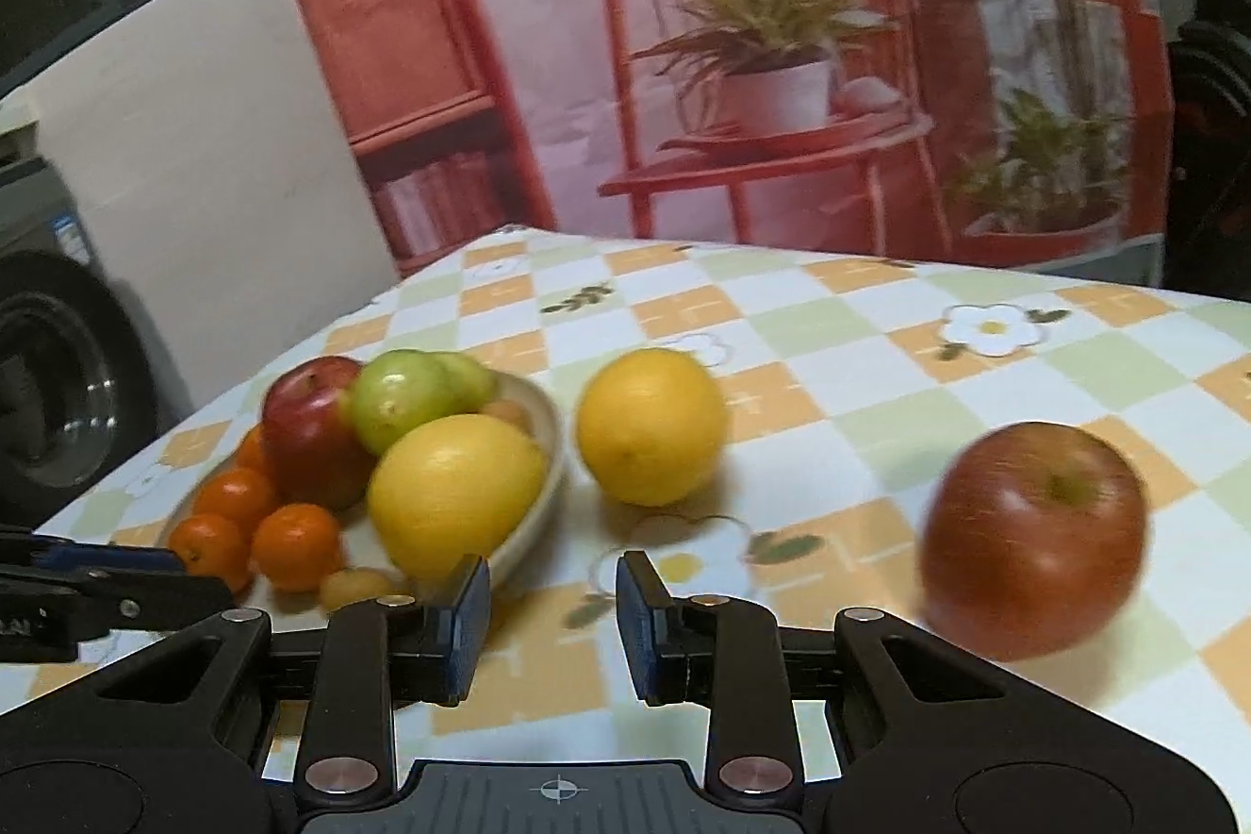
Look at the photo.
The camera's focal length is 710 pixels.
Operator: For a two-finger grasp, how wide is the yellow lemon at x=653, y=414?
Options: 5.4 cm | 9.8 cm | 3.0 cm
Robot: 5.4 cm
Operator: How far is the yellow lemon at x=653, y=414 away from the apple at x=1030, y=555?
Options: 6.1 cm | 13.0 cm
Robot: 13.0 cm
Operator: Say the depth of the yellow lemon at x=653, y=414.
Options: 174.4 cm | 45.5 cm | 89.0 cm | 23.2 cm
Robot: 23.2 cm
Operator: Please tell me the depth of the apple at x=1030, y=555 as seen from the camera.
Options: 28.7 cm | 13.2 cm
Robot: 13.2 cm
